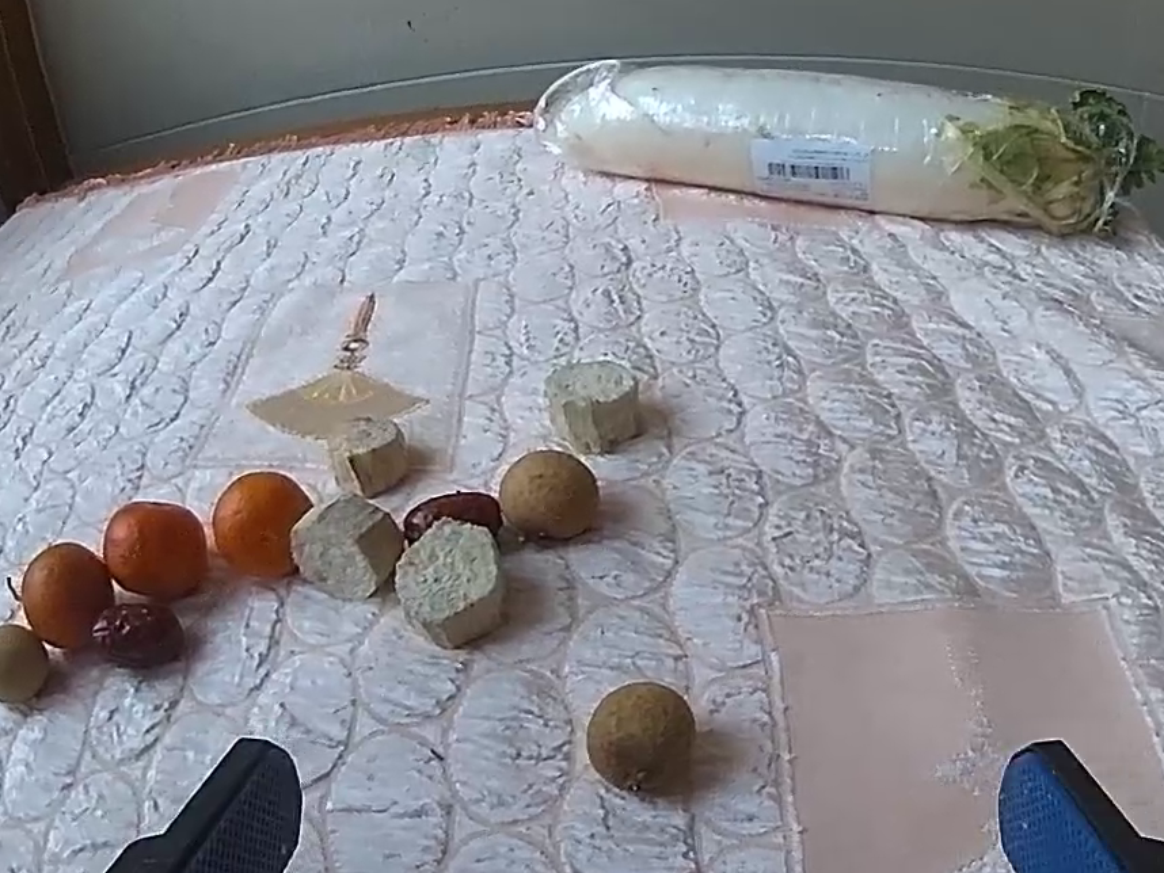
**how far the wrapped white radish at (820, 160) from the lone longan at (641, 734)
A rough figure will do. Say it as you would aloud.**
thirty-two centimetres

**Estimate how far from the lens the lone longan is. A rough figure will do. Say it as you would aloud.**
eighteen centimetres

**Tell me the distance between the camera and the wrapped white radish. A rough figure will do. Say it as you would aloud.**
thirty-nine centimetres

